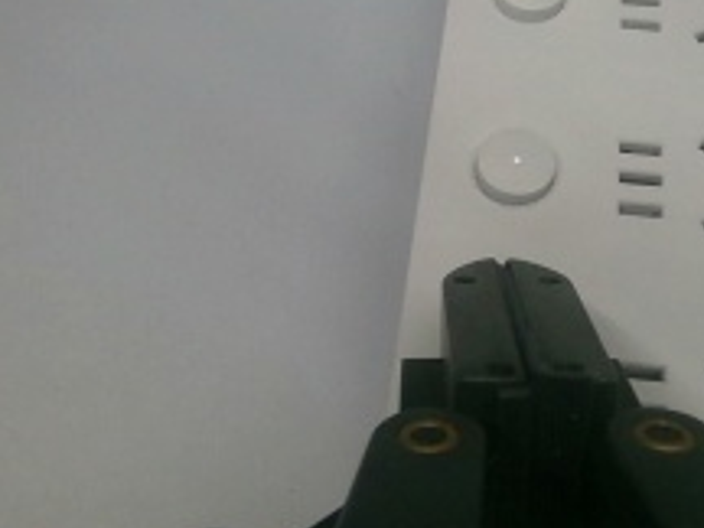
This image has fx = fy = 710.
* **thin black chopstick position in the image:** Thin black chopstick not visible.
* **range to the power strip at 598,99:** 13.9 centimetres.
* **deeper object, the spot at pixel 190,63 vs the spot at pixel 122,340:** The spot at pixel 190,63.
